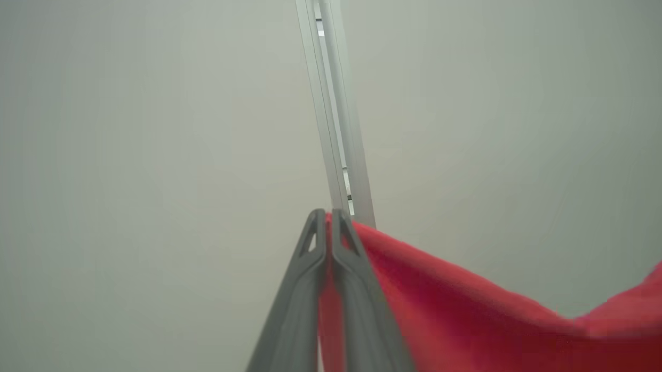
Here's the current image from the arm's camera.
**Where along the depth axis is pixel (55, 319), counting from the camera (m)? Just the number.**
0.353

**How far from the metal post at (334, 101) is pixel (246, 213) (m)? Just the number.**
0.228

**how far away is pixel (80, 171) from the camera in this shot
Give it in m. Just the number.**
0.357

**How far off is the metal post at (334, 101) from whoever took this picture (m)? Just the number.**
0.428

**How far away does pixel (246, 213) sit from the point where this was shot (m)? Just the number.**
0.415

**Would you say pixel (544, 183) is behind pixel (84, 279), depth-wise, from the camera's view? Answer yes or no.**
Yes

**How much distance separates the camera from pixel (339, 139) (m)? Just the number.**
0.438

